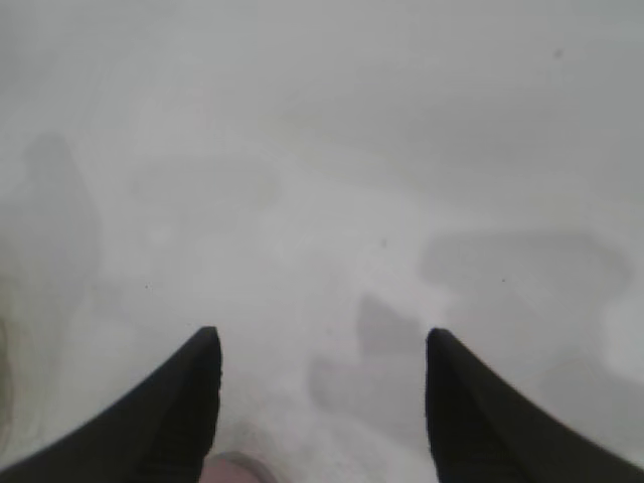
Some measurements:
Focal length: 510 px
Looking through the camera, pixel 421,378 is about 9.1 inches away.
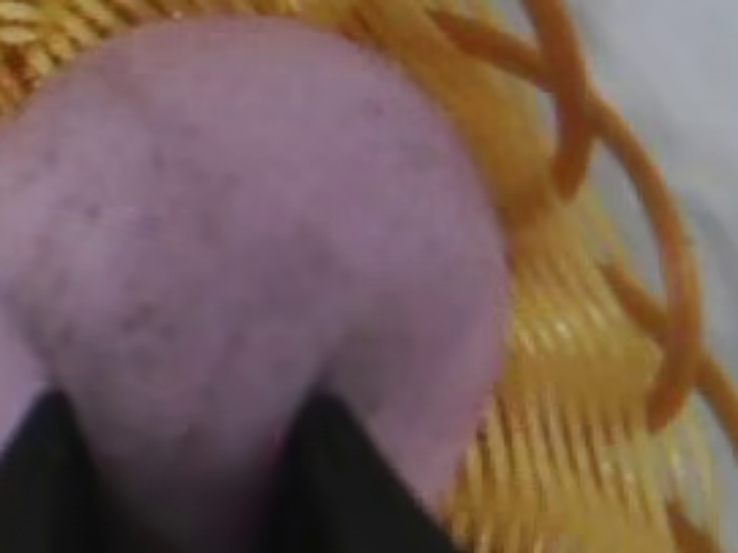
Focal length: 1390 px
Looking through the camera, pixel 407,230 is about 4.8 inches away.
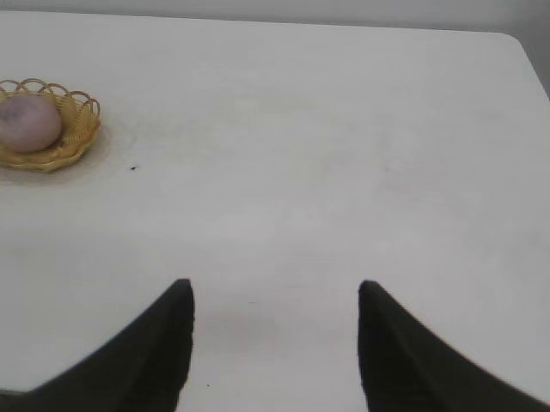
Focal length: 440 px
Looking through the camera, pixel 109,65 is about 20.5 inches away.
